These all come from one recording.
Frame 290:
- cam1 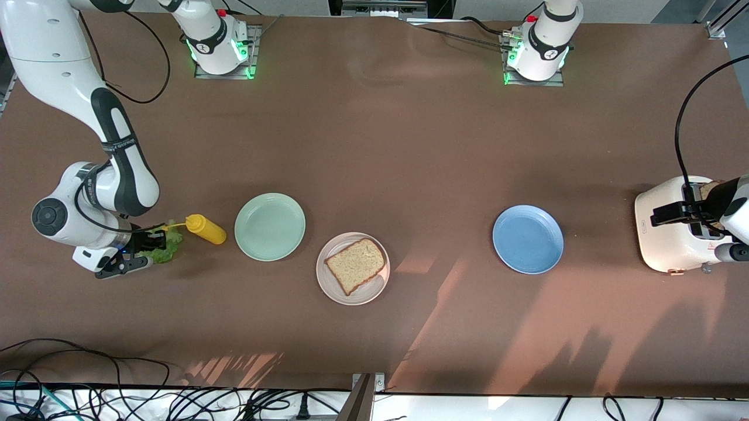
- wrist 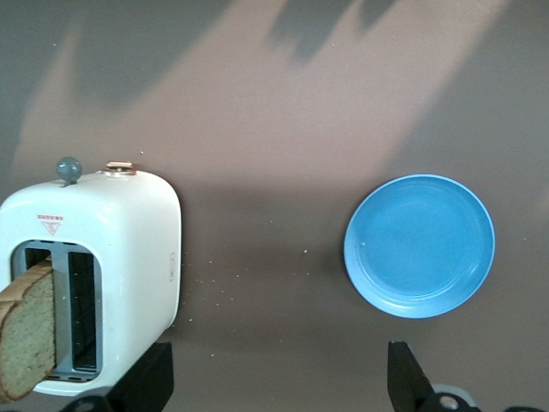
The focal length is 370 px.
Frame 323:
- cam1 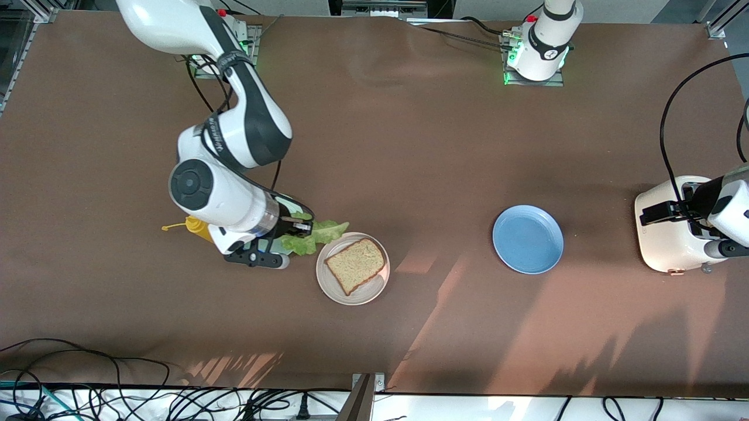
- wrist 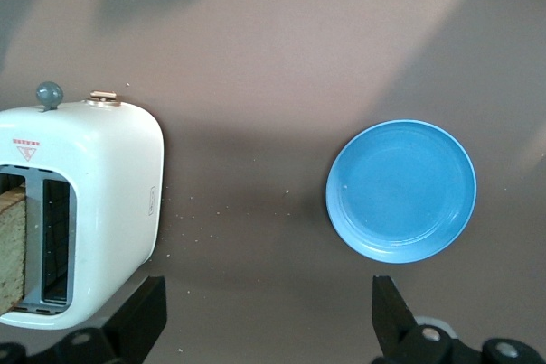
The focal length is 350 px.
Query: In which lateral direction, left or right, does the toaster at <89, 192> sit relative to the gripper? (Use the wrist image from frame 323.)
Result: left
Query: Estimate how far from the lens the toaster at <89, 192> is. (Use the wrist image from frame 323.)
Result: 32.4 cm
